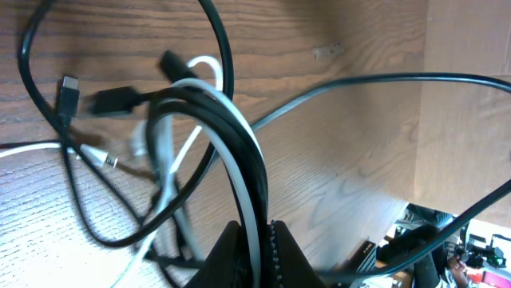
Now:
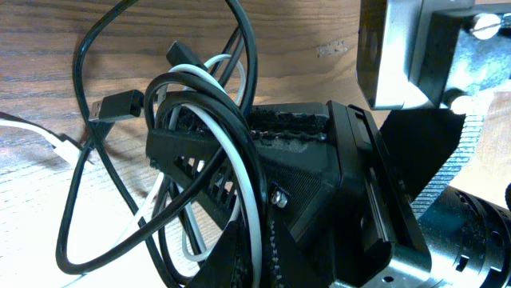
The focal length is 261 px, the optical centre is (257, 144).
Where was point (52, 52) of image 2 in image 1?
[50, 54]
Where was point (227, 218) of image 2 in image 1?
moved
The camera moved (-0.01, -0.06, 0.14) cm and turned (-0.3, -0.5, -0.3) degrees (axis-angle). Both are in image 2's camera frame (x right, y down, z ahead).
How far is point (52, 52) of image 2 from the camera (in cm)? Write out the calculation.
Same point in image 1: (50, 54)
Lens distortion: small
With the camera's turn undone = (50, 54) rotated by (0.3, 0.5, 0.3) degrees = (54, 52)
Parallax in x = 54 - 52 = 2 px, too small to triangulate
Depth by eye: about 15.8 cm
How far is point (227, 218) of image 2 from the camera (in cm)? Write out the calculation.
Same point in image 1: it moved, so can't triangulate
Depth by eye: about 10.8 cm
